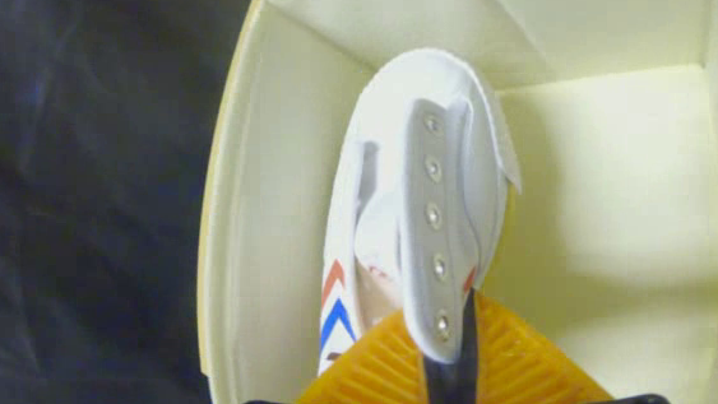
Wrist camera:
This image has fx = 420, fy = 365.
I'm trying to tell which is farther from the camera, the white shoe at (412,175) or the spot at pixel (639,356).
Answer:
spot at pixel (639,356)
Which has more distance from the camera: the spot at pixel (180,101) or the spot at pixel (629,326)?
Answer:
spot at pixel (180,101)
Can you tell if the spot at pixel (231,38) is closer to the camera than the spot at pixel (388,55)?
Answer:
No.
